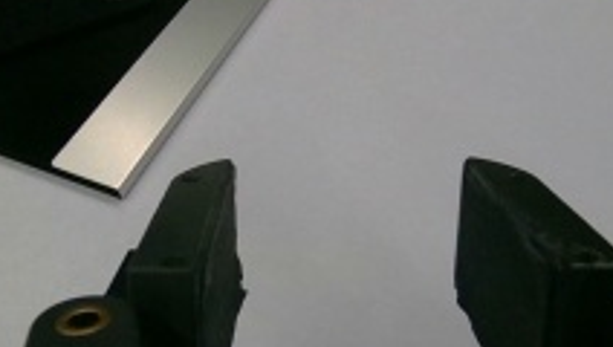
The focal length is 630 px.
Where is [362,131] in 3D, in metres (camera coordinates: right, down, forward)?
(0.021, -0.016, 0.238)

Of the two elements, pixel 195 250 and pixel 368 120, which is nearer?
pixel 195 250

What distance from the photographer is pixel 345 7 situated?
285 mm

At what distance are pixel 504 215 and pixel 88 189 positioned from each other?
0.557ft

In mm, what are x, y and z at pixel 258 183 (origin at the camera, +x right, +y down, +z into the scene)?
(-17, 3, 222)

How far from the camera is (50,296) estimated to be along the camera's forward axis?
7.59 inches

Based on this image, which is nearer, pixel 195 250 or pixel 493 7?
pixel 195 250

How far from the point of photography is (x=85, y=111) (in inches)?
9.40

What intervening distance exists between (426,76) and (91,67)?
0.449 feet

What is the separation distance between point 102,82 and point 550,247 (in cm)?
21.2

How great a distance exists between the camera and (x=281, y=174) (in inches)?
8.85

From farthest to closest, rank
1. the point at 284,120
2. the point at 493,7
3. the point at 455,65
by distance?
the point at 493,7
the point at 455,65
the point at 284,120

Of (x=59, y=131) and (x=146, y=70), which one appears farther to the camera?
(x=146, y=70)

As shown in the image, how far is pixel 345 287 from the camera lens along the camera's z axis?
0.198 metres

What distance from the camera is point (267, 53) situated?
0.264m

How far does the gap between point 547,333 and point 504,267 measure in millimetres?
12

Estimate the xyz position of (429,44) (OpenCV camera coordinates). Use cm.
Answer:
(5.3, -5.6, 27.1)

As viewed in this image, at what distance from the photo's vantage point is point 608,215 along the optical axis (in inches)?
8.59

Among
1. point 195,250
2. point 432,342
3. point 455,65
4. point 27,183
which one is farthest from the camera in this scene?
point 455,65

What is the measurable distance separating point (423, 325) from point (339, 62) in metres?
0.119

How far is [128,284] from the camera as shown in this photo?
7.2 centimetres

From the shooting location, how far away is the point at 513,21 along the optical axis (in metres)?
0.282

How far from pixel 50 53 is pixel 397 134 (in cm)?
14.7
